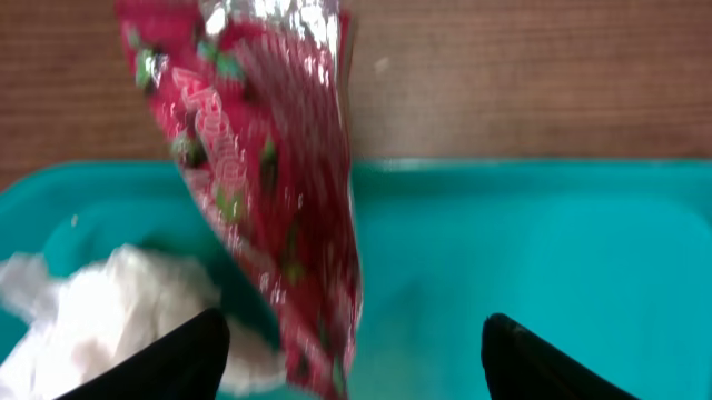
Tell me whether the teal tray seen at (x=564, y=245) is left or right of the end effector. right
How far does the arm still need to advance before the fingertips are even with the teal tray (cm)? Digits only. 5.3
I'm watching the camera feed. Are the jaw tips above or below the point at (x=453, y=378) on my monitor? above
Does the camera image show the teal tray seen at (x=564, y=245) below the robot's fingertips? no
